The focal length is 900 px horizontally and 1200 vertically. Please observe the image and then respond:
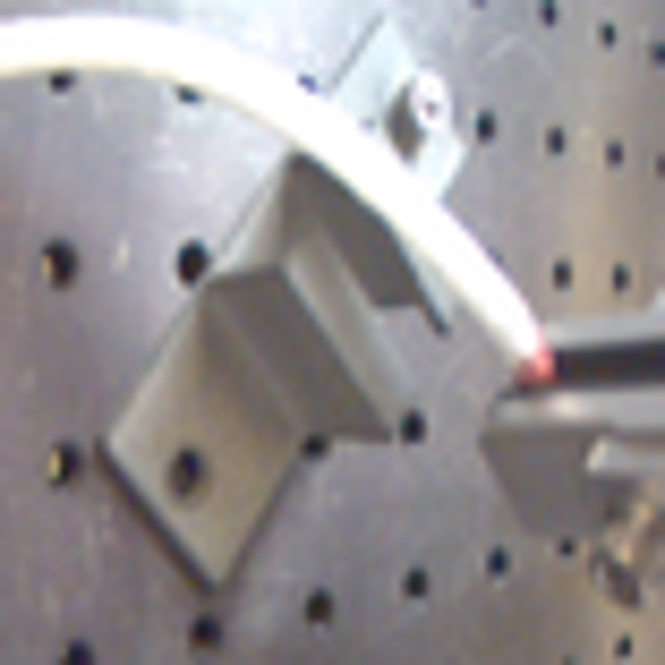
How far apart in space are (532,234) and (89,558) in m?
0.115

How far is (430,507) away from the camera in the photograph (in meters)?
0.182

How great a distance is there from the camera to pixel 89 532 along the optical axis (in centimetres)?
14.0

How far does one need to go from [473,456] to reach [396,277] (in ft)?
0.165

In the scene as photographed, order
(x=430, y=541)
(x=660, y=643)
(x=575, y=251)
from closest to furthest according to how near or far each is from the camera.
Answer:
(x=430, y=541)
(x=575, y=251)
(x=660, y=643)

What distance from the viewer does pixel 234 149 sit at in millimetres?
157

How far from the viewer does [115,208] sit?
14.4 centimetres

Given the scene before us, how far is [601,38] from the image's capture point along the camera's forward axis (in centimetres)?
22.7

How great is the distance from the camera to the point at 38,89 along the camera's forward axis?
136 millimetres

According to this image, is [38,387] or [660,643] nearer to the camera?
[38,387]

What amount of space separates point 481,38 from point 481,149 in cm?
1.9

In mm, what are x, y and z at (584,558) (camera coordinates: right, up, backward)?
(62, -41, -211)

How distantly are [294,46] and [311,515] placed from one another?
0.066m

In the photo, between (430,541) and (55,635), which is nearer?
(55,635)

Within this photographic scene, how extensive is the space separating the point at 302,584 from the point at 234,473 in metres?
0.024

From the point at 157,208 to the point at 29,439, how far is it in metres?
0.036

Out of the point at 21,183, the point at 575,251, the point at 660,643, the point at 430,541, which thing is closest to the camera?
the point at 21,183

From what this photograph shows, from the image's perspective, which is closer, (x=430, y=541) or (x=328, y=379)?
(x=328, y=379)

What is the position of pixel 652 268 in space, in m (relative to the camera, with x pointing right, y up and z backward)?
(0.086, 0.014, -0.232)

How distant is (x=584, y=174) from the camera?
21.5 centimetres

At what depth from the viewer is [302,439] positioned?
6.32 inches

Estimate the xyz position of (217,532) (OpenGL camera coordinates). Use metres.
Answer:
(-0.019, -0.025, -0.149)

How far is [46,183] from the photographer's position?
0.137 metres
